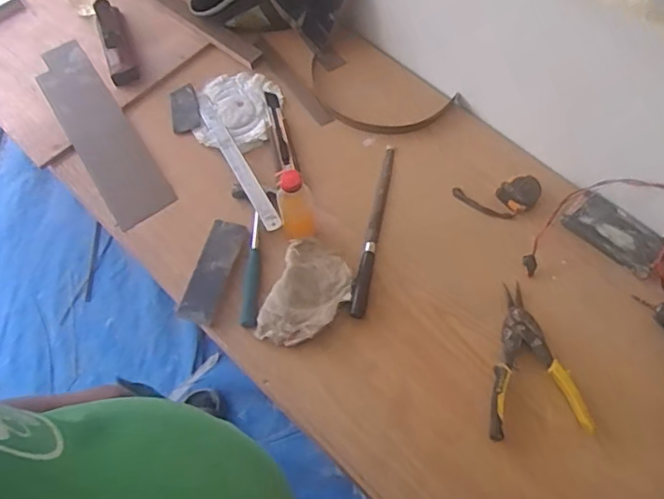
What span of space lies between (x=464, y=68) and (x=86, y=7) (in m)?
0.80

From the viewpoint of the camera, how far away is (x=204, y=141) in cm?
105.4

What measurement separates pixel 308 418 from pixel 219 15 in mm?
773

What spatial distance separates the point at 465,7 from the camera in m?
0.92

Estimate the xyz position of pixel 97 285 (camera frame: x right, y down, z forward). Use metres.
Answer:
(-0.677, 0.104, 1.650)

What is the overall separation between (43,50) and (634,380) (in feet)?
4.09

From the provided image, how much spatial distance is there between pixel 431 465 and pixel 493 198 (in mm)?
440

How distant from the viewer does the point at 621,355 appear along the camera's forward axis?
844 mm

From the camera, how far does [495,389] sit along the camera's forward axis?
0.82 meters

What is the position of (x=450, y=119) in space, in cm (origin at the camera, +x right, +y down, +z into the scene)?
(21.7, -23.7, 104.7)

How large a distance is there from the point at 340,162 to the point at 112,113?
45.6cm

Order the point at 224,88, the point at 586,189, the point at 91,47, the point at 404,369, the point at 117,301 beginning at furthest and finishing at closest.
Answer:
the point at 117,301 → the point at 91,47 → the point at 224,88 → the point at 586,189 → the point at 404,369

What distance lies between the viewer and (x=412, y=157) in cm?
101.5

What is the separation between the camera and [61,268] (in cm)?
167.7

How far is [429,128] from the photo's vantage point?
104.0 cm

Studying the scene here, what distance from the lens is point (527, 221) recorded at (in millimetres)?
938

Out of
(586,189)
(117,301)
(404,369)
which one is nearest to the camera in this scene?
(404,369)

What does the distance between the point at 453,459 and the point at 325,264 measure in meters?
0.35

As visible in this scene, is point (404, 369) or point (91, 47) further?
point (91, 47)

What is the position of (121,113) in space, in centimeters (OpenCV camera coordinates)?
(-40.5, -26.2, 110.1)

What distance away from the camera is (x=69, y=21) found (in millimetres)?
1223

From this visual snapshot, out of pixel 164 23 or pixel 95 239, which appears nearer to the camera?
pixel 164 23
